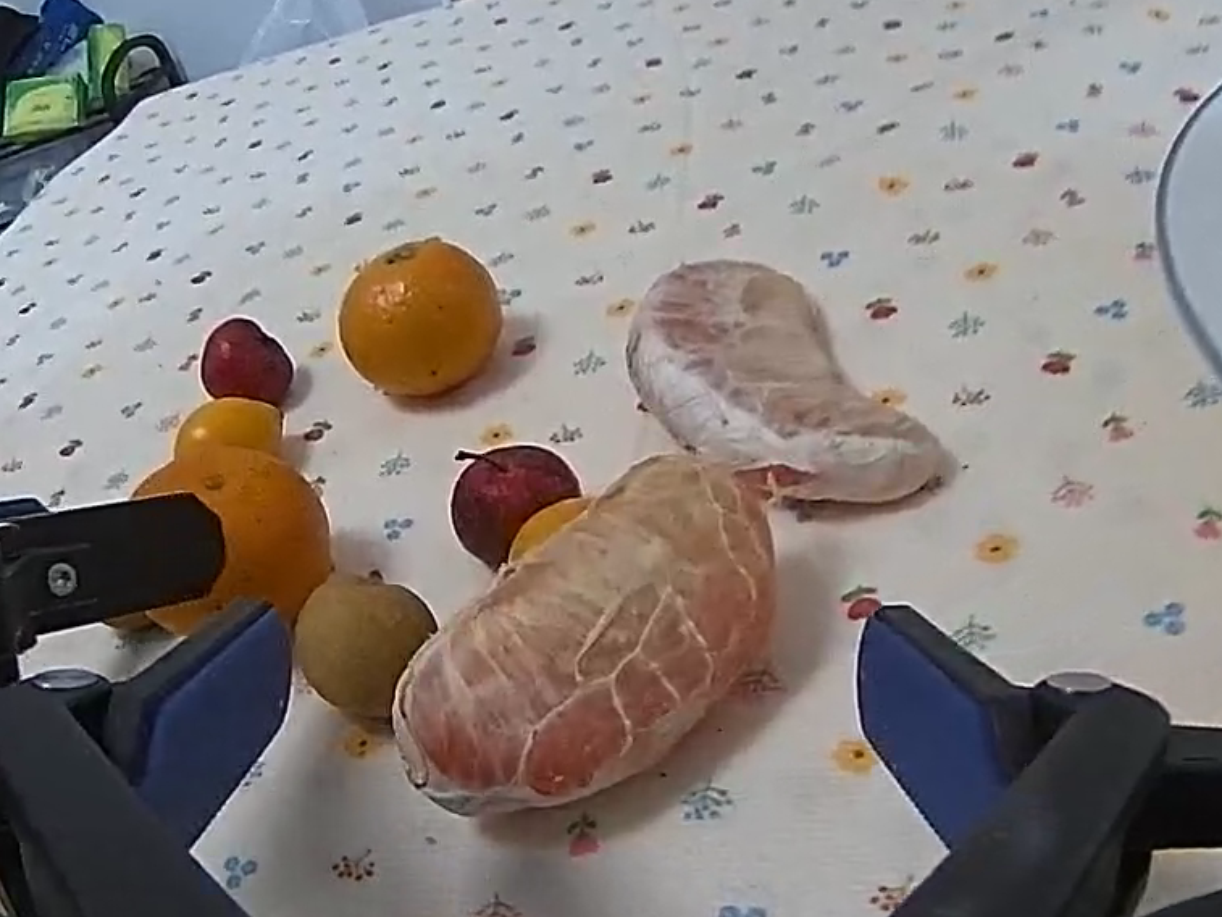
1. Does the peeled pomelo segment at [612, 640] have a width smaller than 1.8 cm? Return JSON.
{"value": false}
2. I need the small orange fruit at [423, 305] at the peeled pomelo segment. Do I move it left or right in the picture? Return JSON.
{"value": "right"}
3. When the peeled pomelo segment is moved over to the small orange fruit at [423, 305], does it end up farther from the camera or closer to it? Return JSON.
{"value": "farther"}
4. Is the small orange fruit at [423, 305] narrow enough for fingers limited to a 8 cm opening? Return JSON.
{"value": true}
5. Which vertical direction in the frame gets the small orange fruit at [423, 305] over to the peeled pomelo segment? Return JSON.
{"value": "down"}
